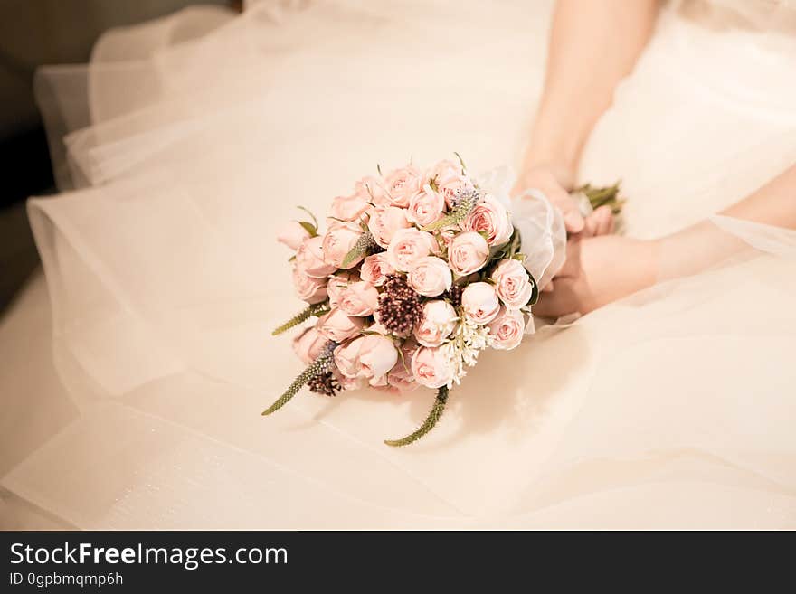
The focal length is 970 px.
Operator: The bridal bouquet nearer to the lens than pixel 187,418? Format: JSON
Robot: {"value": true}
Operator: Is the gap between the camera and the green foliage sprig located at 306,376 smaller than 1000 mm? Format: JSON
Robot: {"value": true}
Operator: The pink rose located at 367,358 and pixel 611,170: which one is nearer to the camera? Format: JSON
Robot: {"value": "pink rose located at 367,358"}
Operator: Can you tell me which is farther away, pixel 791,461 or pixel 267,302? Format: JSON
Robot: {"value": "pixel 267,302"}
